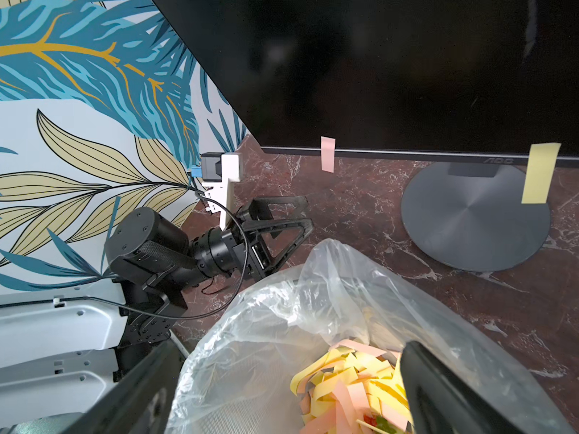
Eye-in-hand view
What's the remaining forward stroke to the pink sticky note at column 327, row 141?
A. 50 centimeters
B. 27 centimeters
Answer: B. 27 centimeters
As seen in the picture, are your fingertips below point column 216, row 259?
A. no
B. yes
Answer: B. yes
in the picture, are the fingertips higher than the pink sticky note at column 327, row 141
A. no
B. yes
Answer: A. no
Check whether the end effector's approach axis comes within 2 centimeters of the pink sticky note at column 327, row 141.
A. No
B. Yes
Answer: A. No
